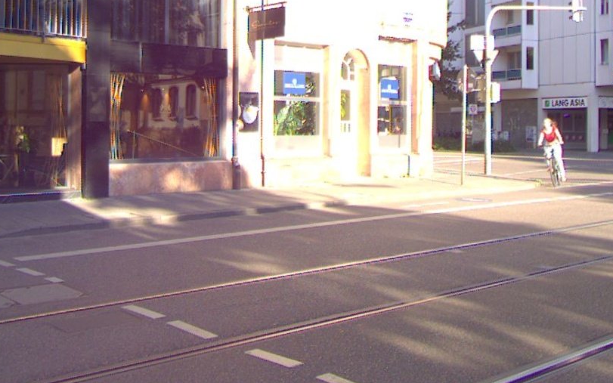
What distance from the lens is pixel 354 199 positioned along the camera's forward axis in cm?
1426

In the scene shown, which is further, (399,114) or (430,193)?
(399,114)

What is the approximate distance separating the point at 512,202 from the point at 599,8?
113 feet

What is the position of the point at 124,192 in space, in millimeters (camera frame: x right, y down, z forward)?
(-3306, 27, 13293)

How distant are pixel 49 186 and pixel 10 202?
1.15 meters

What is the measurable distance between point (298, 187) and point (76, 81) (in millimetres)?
4901

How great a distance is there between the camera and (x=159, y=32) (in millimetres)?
14236

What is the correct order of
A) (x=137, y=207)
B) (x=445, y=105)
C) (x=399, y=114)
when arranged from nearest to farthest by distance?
(x=137, y=207) < (x=399, y=114) < (x=445, y=105)

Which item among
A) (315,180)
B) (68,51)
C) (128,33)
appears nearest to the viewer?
(68,51)

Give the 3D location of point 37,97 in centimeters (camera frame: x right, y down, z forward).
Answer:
(-614, -203, 1632)

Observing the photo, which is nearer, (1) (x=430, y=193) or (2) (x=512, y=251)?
(2) (x=512, y=251)

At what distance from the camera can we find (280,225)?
10.6 meters

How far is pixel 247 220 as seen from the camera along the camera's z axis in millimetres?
11021

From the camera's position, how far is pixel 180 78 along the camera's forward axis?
53.8 feet

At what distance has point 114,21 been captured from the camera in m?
13.8

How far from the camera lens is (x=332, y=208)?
12708 mm

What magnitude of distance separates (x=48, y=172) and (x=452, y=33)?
47.2m

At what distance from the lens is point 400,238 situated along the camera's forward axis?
9.70 m

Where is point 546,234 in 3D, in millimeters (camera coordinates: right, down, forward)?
(3049, 506, 10188)

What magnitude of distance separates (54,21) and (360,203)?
6.24m

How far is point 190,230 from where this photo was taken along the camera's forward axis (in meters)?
9.85

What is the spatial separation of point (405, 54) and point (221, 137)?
685 cm

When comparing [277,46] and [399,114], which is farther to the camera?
[399,114]
